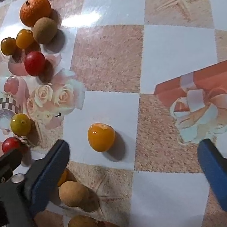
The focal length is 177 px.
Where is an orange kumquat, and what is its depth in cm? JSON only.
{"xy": [101, 136], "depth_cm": 12.4}
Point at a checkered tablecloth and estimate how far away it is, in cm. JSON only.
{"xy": [194, 53], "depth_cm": 14.3}
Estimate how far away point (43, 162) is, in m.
0.079
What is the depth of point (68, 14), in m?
0.167
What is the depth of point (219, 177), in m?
0.074
